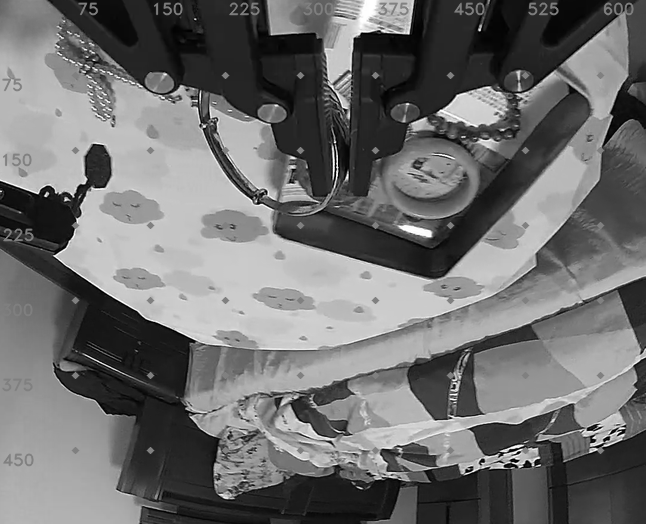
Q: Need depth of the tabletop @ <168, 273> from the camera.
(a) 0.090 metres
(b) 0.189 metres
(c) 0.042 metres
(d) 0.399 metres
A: d
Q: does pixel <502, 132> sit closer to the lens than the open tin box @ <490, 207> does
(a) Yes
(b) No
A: a
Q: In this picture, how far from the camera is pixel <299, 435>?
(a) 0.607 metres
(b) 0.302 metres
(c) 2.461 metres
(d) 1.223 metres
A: d
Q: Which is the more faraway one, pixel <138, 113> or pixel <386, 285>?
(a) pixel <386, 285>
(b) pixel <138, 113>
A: a
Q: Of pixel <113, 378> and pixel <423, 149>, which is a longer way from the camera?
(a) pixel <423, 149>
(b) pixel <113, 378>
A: b
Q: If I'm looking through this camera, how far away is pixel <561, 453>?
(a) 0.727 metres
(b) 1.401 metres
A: b
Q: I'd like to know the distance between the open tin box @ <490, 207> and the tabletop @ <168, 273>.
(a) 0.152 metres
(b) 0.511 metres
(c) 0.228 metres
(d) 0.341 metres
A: d
